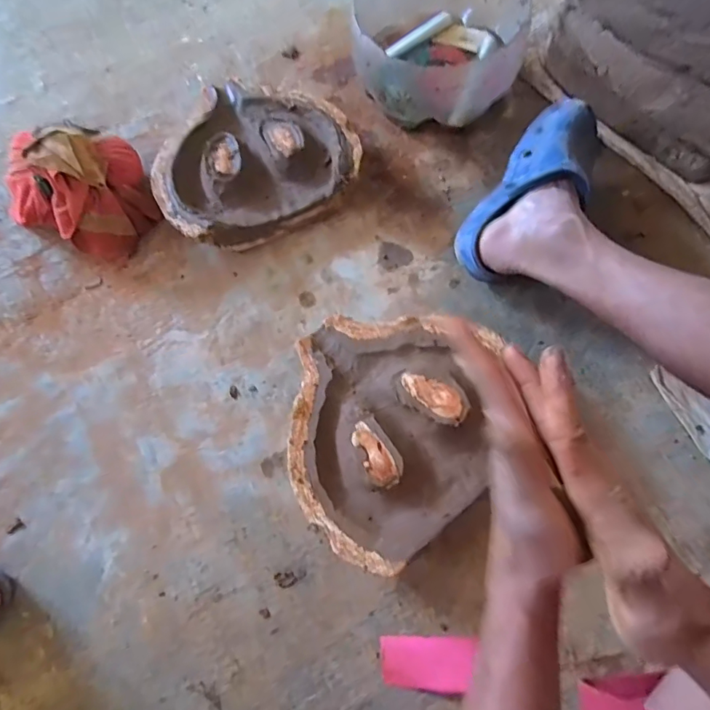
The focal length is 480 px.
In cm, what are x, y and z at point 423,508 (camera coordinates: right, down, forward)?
(7.1, 16.1, 50.5)

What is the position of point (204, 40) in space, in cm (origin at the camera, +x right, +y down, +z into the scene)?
(-25.1, -52.2, 79.9)

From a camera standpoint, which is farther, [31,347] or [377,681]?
[31,347]

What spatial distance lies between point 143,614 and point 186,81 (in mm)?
763

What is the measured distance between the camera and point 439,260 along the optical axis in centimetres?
64.5

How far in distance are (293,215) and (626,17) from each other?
0.458m

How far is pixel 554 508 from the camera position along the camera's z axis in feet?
0.874

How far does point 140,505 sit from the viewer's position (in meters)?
0.561

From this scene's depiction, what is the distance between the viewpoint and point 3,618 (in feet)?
1.678

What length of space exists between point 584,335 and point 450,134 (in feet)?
1.171

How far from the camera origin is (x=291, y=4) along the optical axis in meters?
0.827

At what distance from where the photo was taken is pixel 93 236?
0.651 metres

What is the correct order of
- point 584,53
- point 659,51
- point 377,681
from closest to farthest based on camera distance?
point 377,681, point 659,51, point 584,53

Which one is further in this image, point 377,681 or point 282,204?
point 282,204

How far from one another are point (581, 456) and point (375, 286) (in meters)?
0.419

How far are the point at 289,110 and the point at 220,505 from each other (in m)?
0.533

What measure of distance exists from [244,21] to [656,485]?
3.024ft

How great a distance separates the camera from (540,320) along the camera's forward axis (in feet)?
1.978

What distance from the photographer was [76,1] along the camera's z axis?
0.853m

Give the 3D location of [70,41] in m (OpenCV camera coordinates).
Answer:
(-0.486, -0.535, 0.820)

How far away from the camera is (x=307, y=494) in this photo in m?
0.506

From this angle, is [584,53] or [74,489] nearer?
[74,489]

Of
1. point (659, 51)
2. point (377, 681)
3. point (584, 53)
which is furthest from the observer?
point (584, 53)
